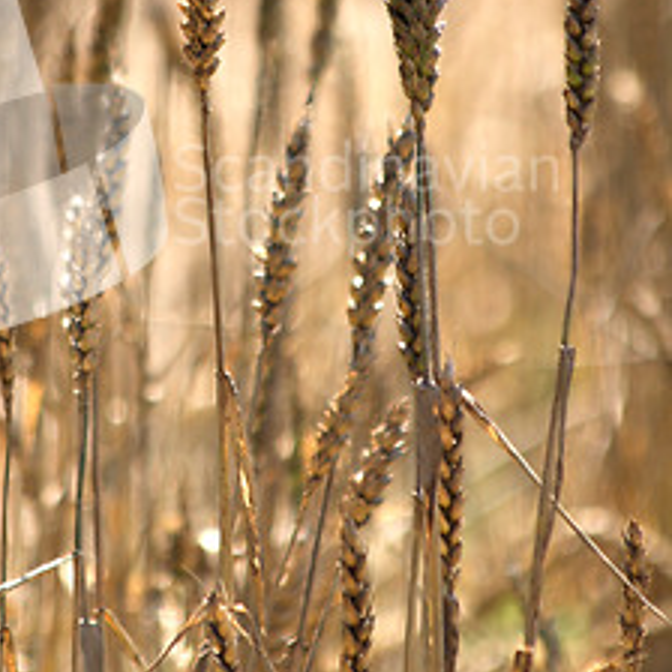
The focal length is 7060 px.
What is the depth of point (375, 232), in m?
2.407
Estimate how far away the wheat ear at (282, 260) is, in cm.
243.8
